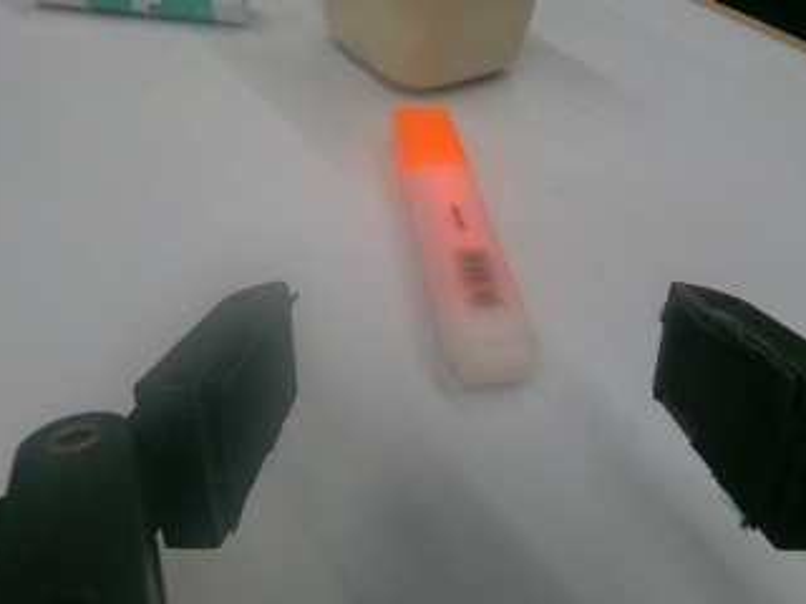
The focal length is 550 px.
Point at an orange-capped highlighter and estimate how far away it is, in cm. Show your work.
Location: (462, 247)
Opposite edges: (421, 258), (492, 232)
Size in the image = sqrt((492 - 421)**2 + (258 - 232)**2) = 76 px
Physical size ~ 2.4 cm
Distance from the camera = focal length * physical size / size in the image = 550 * 2.4 / 76 = 17.4 cm
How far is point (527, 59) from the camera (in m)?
0.296
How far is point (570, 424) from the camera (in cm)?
14.7
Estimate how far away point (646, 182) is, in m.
0.232
